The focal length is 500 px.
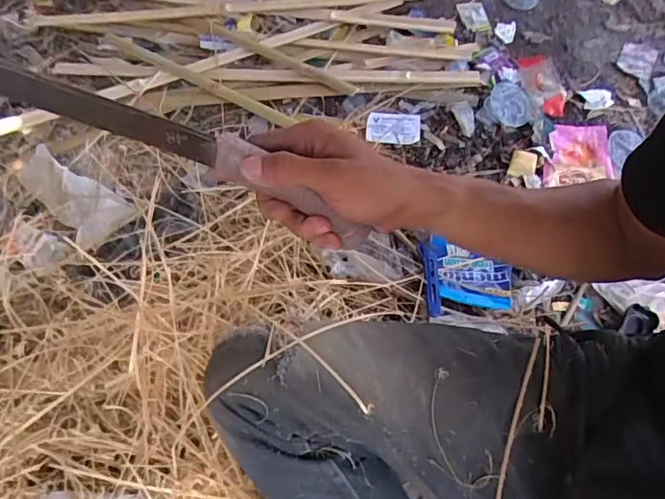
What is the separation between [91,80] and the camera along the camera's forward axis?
109.2 centimetres

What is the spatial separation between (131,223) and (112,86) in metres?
0.36

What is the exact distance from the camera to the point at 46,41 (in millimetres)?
1163

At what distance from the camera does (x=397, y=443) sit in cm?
48.5

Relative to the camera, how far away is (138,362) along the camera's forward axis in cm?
65.6

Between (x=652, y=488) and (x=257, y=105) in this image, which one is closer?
(x=652, y=488)

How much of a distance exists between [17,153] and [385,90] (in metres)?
0.73

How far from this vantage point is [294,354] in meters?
0.50

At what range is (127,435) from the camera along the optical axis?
633mm

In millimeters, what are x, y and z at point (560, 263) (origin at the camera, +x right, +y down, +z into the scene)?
(197, 12, 425)

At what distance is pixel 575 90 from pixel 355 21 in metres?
0.50

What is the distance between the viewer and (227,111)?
3.452 ft

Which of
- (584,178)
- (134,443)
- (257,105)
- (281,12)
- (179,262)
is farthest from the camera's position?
(281,12)

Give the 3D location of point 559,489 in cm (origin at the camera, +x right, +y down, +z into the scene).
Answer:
(19.7, 20.9, 42.2)

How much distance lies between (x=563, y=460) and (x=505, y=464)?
0.169 ft

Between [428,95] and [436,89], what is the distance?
0.066 feet

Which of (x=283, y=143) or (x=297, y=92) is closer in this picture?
(x=283, y=143)

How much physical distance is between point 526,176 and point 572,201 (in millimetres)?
523

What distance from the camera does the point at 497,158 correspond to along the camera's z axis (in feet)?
3.07

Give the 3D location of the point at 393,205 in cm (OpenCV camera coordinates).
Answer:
(4.5, -3.2, 37.0)

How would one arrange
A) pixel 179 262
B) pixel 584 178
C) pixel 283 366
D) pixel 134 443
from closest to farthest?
pixel 283 366 < pixel 134 443 < pixel 179 262 < pixel 584 178

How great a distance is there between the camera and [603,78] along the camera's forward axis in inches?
40.73

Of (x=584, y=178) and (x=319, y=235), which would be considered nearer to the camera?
(x=319, y=235)
